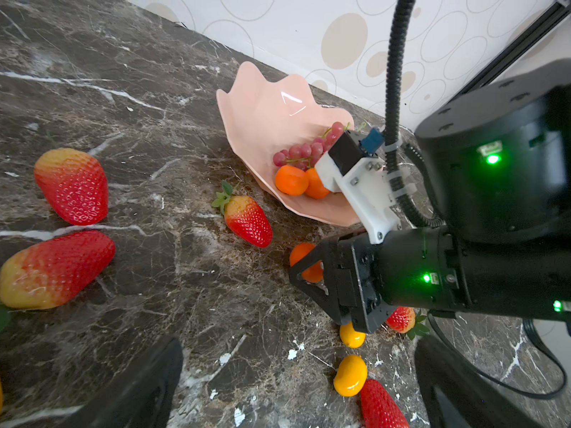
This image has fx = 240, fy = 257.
Which 3D move takes the large strawberry located at (243, 214) to the pale pink fruit bowl located at (272, 115), stated as camera left/right, up/down and forward/back distances? (Unit: inches) Right: 0.7 in, up: 5.5 in and forward: 4.7 in.
Is the large strawberry located at (243, 214) narrow enough to go between the gripper's fingers at their full opening of 0.9 in? Nope.
